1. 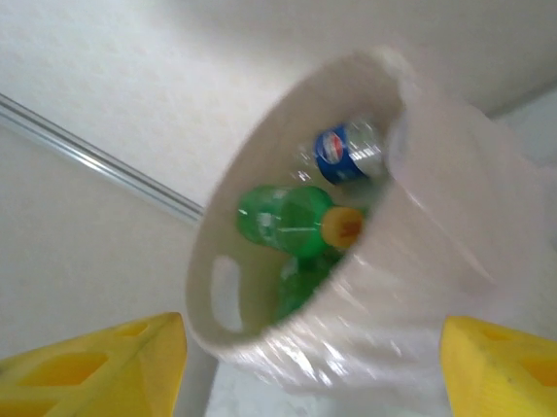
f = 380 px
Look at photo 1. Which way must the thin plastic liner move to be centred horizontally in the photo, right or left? left
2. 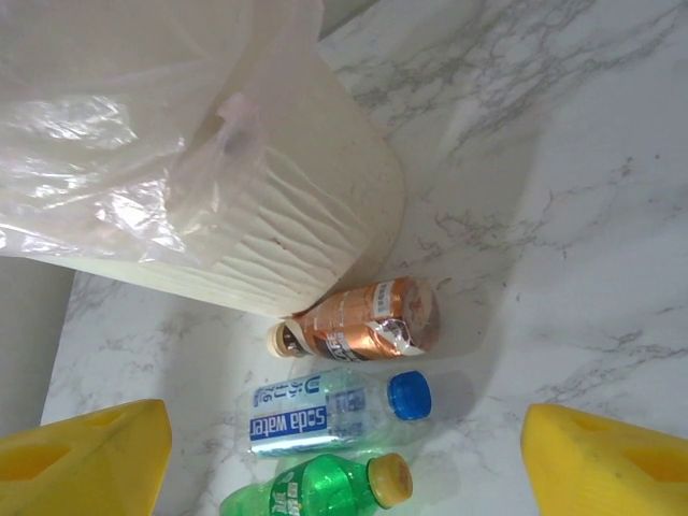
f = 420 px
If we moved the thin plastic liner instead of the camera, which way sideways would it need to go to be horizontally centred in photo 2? right
